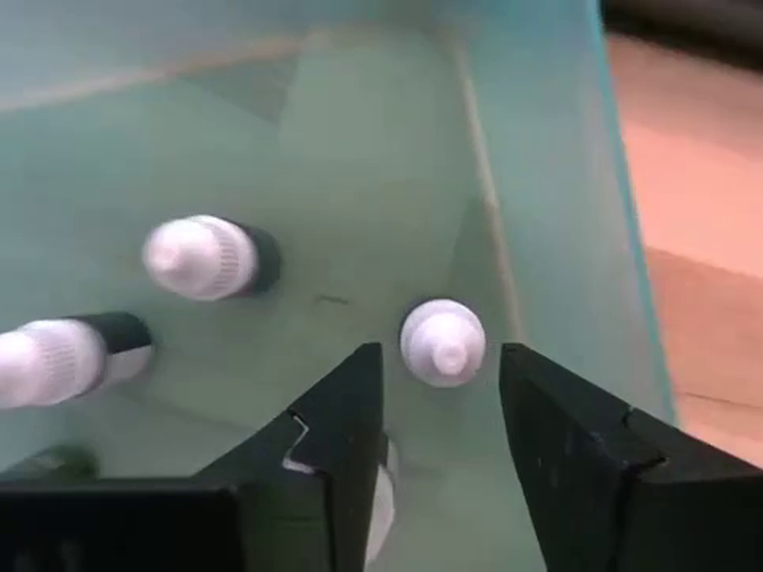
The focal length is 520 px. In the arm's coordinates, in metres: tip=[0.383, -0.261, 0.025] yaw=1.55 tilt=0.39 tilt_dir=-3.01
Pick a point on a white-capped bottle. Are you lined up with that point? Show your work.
White-capped bottle: at (441, 340)
Where the gripper would land: (453, 370)
Offset right in the image ≈ -0.003 m
Offset up in the image ≈ 0.008 m
Image right, in the arm's axes = (cos(yaw), sin(yaw)) = (cos(1.55), sin(1.55)) = (0.021, 1.000)
Image up, in the arm's axes = (-sin(yaw), cos(yaw)) = (-1.000, 0.021)
Move = offset right × image right + offset up × image up = -0.003 × (0.021, 1.000) + 0.008 × (-1.000, 0.021) = (-0.008, -0.003) m
Target = tip + move = (0.383, -0.261) + (-0.008, -0.003) = (0.375, -0.264) m
Length of the move = √((-0.008)² + (-0.003)²) = 0.009 m
Lined up (within 0.02 m)? 0.009 < 0.02, so yes
